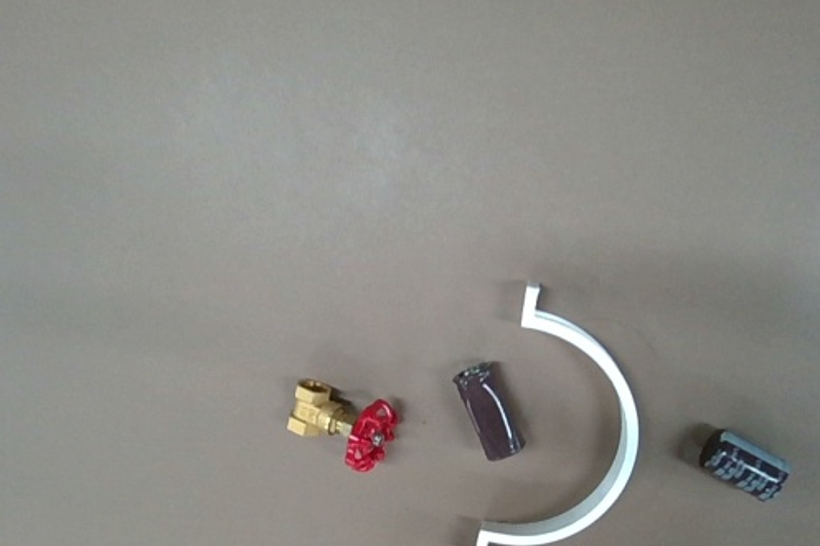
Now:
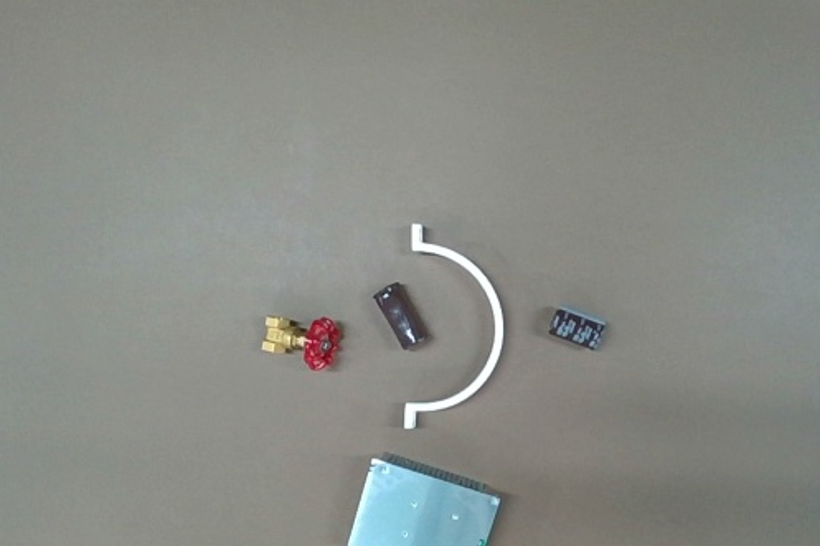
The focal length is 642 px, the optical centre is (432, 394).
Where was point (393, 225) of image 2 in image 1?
[495, 274]
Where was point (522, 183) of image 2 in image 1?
[702, 240]
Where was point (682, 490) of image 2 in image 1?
out of view
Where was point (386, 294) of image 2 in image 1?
[473, 378]
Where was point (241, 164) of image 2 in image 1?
[280, 153]
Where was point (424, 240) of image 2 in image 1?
[539, 307]
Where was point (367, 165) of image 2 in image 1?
[468, 180]
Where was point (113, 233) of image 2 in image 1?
[91, 230]
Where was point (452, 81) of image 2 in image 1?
[623, 63]
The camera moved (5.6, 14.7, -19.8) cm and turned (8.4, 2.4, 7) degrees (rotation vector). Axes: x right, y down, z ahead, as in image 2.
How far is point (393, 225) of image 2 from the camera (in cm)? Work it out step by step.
Same point in image 1: (495, 274)
Lens distortion: small
With the camera's turn undone = (495, 274) rotated by (-8.4, -2.4, -7) degrees = (458, 364)
Shift in y = 364 − 225 = 139 px
Pixels from centre = 364 − 394 = -30 px
Depth = (focal length × move down − pixels from centre × move ahead) ÷ shift = (642 × 14.7 − (-30) × (-19.8)) ÷ 139 = (9437.4 − 594) ÷ 139 = 8843.4 ÷ 139 = 63.6 cm
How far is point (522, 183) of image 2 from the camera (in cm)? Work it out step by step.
Same point in image 1: (702, 240)
Lens distortion: small
With the camera's turn undone = (702, 240) rotated by (-8.4, -2.4, -7) degrees = (650, 310)
Shift in x = 650 − 522 = 128 px
Pixels from centre = 650 − 432 = 218 px
Depth = (focal length × move right − pixels from centre × move ahead) ÷ shift = (642 × 5.6 − 218 × (-19.8)) ÷ 128 = (3595.2 − (-4316.4)) ÷ 128 = 7911.6 ÷ 128 = 61.8 cm
